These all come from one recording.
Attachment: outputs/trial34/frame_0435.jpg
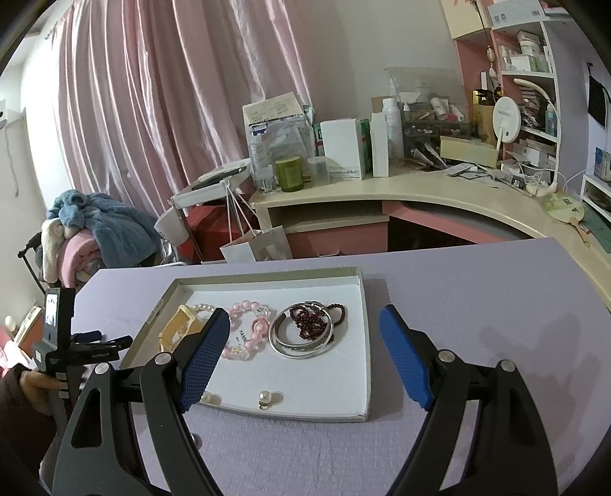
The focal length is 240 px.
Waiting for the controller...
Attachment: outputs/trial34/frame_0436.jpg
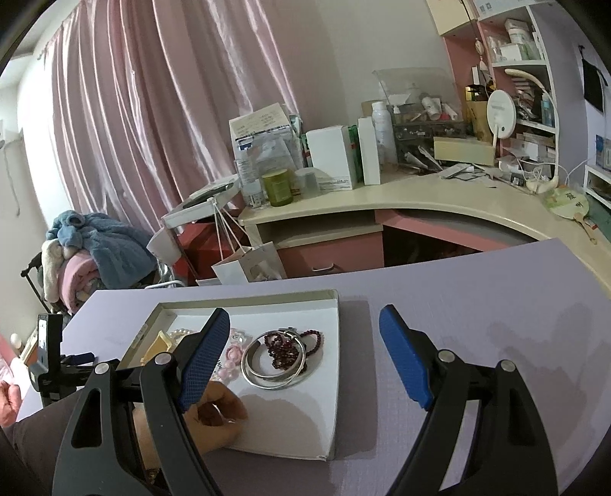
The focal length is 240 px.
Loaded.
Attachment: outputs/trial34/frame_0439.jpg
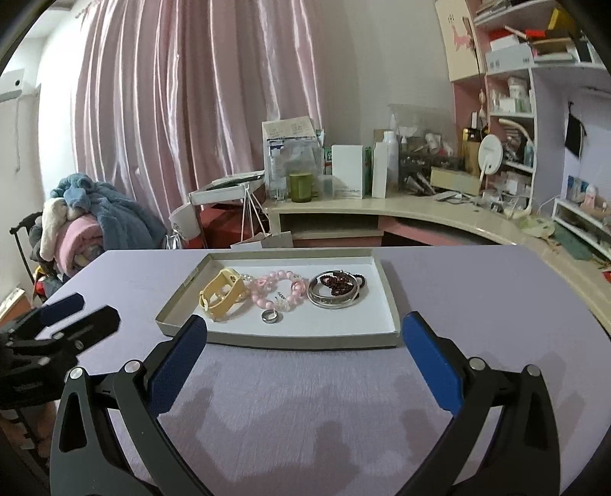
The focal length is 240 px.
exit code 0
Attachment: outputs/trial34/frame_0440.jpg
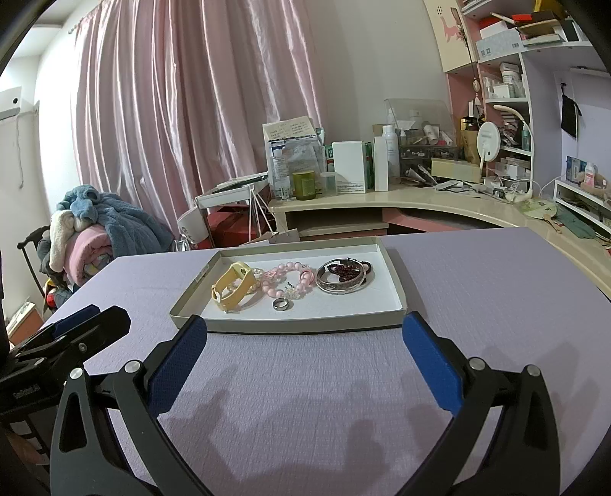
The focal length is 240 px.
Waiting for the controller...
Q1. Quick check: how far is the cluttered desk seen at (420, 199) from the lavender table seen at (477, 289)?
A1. roughly 50.8 cm

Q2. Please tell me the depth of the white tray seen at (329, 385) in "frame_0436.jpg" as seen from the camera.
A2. roughly 19.7 cm

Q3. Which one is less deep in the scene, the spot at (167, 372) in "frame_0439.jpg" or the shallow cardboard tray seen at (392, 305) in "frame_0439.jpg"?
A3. the spot at (167, 372) in "frame_0439.jpg"

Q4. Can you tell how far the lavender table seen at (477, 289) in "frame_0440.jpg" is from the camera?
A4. roughly 26.1 cm

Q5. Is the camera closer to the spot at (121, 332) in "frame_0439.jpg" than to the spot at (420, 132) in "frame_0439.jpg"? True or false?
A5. true

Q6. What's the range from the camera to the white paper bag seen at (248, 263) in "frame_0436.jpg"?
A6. roughly 64.1 cm

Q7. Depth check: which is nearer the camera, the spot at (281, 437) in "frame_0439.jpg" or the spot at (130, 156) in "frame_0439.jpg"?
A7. the spot at (281, 437) in "frame_0439.jpg"

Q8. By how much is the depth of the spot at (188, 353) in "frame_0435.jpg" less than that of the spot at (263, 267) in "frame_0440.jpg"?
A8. 33.6 cm

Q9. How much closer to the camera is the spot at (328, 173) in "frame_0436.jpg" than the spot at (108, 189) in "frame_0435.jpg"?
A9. 36.2 cm

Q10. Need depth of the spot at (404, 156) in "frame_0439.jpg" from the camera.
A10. roughly 89.7 cm

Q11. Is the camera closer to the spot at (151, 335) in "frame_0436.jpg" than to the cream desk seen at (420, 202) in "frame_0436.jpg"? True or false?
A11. true

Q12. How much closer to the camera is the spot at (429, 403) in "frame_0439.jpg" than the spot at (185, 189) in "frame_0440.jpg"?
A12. 89.7 cm

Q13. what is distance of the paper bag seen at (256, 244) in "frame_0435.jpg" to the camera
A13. roughly 65.2 cm

